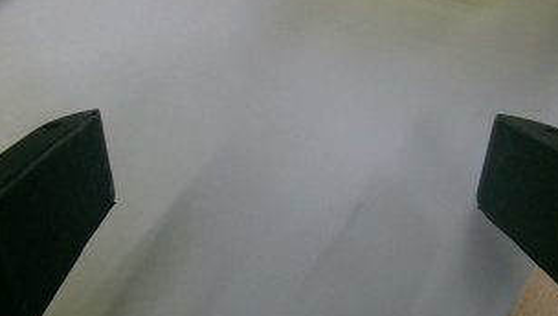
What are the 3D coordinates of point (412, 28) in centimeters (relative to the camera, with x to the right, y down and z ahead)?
(4.7, -4.6, 14.0)

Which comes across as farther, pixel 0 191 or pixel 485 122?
pixel 485 122

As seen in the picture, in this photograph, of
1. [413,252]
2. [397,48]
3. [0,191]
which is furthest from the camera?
[397,48]

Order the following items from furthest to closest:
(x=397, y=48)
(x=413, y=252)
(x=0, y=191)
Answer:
1. (x=397, y=48)
2. (x=413, y=252)
3. (x=0, y=191)

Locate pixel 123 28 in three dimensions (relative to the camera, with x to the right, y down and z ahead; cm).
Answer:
(-6.0, -5.0, 14.9)

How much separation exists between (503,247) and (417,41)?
0.235 ft

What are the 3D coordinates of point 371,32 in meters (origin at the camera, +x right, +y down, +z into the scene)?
(0.033, -0.045, 0.141)

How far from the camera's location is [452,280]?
0.358ft

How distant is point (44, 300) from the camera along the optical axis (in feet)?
0.23

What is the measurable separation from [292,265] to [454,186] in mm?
53

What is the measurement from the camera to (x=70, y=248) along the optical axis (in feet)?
0.26

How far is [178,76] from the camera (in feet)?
0.46

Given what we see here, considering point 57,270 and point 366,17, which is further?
point 366,17

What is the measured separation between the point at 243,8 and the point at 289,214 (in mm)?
81

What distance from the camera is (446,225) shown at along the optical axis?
0.376 feet

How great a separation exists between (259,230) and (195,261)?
0.80 inches

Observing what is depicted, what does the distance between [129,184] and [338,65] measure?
0.08 m

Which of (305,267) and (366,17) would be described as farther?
(366,17)

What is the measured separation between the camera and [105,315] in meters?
0.11

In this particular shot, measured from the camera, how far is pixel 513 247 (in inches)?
4.39

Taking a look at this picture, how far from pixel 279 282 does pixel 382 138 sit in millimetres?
53

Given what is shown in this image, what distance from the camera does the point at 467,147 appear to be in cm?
12.3

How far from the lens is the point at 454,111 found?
5.03 inches
